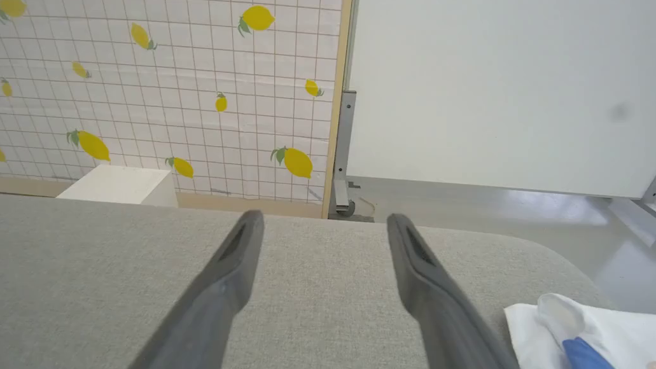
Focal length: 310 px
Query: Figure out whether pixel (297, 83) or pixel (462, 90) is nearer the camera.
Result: pixel (297, 83)
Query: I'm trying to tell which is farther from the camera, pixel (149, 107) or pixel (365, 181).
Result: pixel (365, 181)
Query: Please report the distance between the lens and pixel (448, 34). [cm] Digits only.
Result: 84.4
